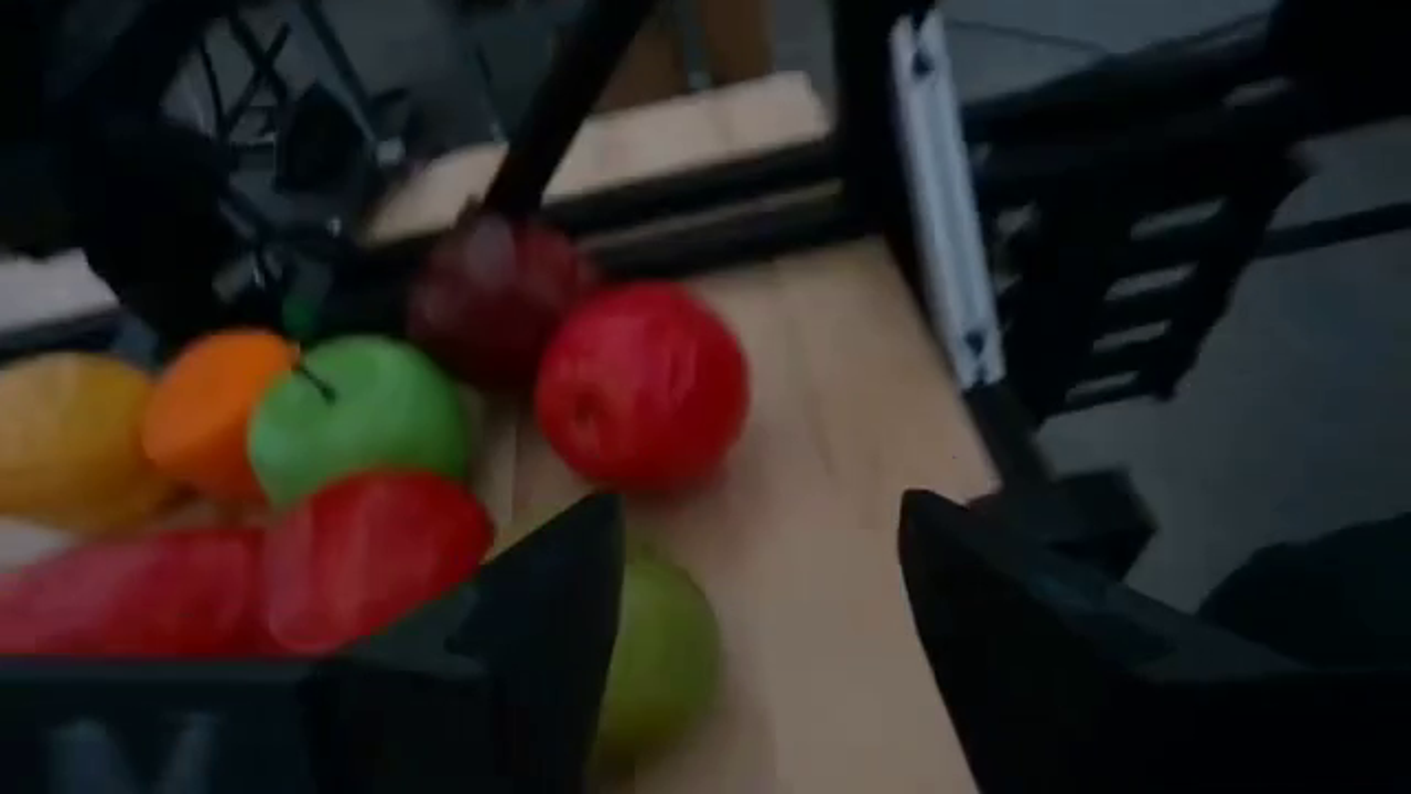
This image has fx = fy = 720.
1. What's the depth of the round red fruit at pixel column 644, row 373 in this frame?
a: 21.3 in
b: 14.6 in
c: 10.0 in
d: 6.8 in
c
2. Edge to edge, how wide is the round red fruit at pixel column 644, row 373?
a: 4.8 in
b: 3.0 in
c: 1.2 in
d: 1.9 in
b
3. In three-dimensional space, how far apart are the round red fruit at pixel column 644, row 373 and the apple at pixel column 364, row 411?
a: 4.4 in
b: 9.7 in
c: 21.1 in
a
